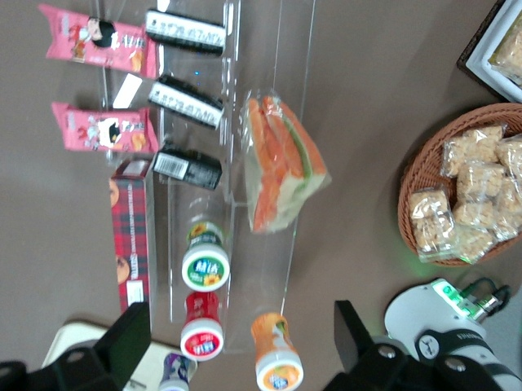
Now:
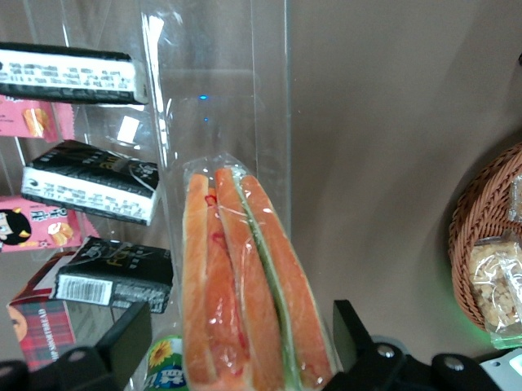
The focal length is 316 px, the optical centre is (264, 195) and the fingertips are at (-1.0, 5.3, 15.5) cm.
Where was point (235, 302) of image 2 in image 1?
[281, 149]
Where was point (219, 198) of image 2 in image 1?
[267, 110]
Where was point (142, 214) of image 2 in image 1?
[214, 121]
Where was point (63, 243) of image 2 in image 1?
[138, 148]
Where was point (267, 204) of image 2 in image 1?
[294, 117]
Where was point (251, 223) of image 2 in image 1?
[286, 122]
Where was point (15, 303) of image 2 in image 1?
[115, 177]
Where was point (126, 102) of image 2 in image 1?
[217, 53]
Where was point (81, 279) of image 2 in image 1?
[170, 159]
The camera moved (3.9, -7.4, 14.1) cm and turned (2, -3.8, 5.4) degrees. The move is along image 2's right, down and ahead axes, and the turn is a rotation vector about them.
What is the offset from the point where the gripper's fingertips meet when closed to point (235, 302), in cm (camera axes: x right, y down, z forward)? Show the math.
Same point in image 1: (281, 149)
Lens distortion: small
Corrected for the turn = (281, 149) rotated by (-2, 3.8, -5.4) degrees = (298, 158)
Shift in y = 158 − 302 = -144 px
Pixels from centre = 158 − 195 = -37 px
Depth = (focal length × move down − pixels from centre × move ahead) ÷ shift = (316 × (-7.4) − (-37) × 14.1) ÷ (-144) = (-2338.4 − (-521.7)) ÷ (-144) = -1816.7 ÷ (-144) = 12.6 cm
Right of the camera = (x − centre x) × depth ÷ focal length = (235 − 264) × 12.6 ÷ 316 = -1.2 cm
Down from the camera = (y − centre y) × depth ÷ focal length = (302 − 195) × 12.6 ÷ 316 = 4.3 cm
From the fingertips = (right, down, depth) − fingertips = (-1.2, 4.3, 12.6) − (-1.0, 5.3, 15.5) = (-0.2, -1.0, -2.9) cm
Is that point where the fingertips would close? maybe
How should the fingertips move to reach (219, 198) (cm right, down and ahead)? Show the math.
Same point in image 1: (267, 110)
Lens distortion: small
Corrected for the turn = (267, 110) rotated by (-2, 3.8, -5.4) degrees = (280, 121)
Shift in y = 121 − 198 = -77 px
Pixels from centre = 121 − 195 = -74 px
Depth = (focal length × move down − pixels from centre × move ahead) ÷ shift = (316 × (-7.4) − (-74) × 14.1) ÷ (-77) = (-2338.4 − (-1043.4)) ÷ (-77) = -1295 ÷ (-77) = 16.8 cm
Right of the camera = (x − centre x) × depth ÷ focal length = (219 − 264) × 16.8 ÷ 316 = -2.4 cm
Down from the camera = (y − centre y) × depth ÷ focal length = (198 − 195) × 16.8 ÷ 316 = 0.2 cm
From the fingertips = (right, down, depth) − fingertips = (-2.4, 0.2, 16.8) − (-1.0, 5.3, 15.5) = (-1.4, -5.1, 1.3) cm
Is that point where the fingertips would close? no
